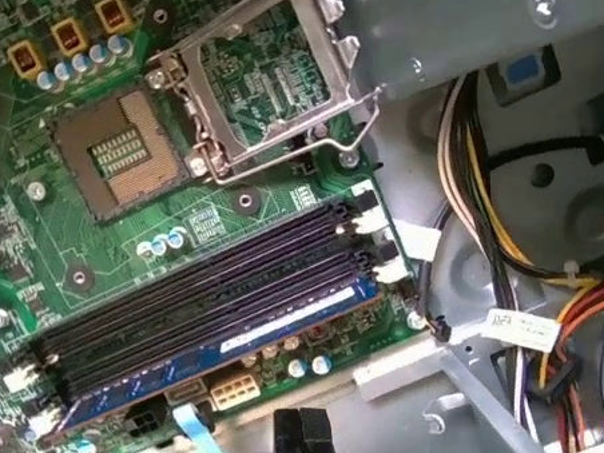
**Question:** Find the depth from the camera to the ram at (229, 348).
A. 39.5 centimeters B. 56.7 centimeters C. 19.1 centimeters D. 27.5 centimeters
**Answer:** C

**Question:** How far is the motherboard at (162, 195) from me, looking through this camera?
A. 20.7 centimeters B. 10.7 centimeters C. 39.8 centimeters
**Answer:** A

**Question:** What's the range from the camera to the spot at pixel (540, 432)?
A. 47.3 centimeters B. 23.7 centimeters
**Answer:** B

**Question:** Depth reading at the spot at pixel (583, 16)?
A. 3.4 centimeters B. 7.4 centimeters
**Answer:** B

